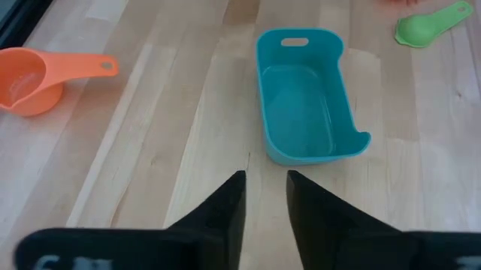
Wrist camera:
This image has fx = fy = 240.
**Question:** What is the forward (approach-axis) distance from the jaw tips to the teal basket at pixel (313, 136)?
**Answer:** Estimated 182 mm.

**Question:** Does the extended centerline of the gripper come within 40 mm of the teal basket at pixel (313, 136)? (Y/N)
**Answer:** N

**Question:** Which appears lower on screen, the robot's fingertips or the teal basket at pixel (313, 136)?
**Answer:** The robot's fingertips are lower in the picture.

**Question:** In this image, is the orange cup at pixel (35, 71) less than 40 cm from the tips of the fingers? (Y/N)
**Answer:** Y

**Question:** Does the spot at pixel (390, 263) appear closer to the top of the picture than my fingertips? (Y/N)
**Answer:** N.

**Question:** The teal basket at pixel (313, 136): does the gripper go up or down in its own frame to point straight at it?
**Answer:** Shift down.

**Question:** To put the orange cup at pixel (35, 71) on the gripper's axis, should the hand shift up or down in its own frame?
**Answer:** Go up.

